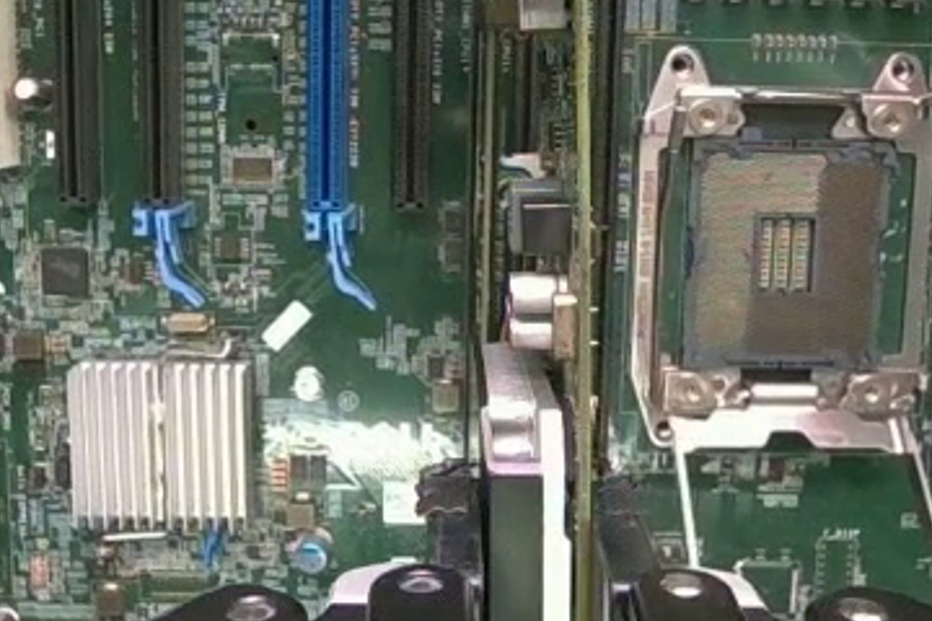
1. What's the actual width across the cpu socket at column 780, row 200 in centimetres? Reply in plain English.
The real width of the cpu socket at column 780, row 200 is roughly 7.7cm.
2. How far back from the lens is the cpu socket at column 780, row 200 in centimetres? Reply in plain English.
The camera is separated from the cpu socket at column 780, row 200 by 25.7cm.
